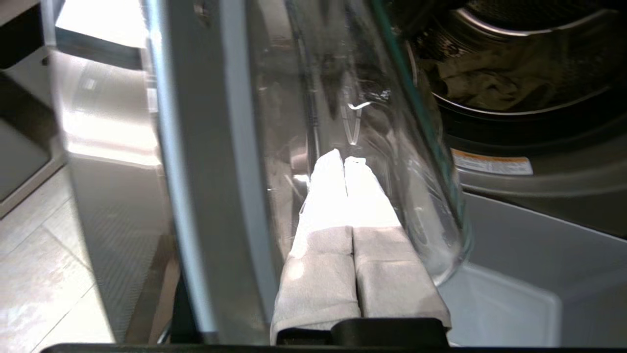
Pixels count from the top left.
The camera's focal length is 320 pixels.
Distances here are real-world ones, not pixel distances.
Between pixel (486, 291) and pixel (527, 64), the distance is 51.1 centimetres.
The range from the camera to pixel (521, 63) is 61.6 centimetres.
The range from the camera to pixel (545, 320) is 71.1 centimetres.
